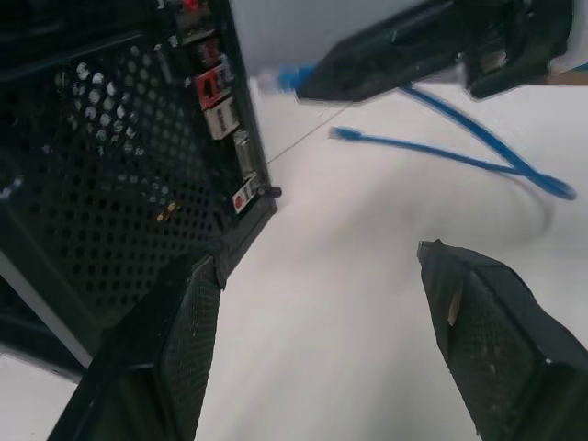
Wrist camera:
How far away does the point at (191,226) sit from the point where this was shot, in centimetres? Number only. 23.0
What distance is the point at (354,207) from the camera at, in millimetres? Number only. 306
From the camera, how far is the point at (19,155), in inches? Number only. 5.4
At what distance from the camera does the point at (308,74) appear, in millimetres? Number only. 162
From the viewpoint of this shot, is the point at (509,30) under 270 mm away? Yep
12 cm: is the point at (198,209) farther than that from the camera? Yep
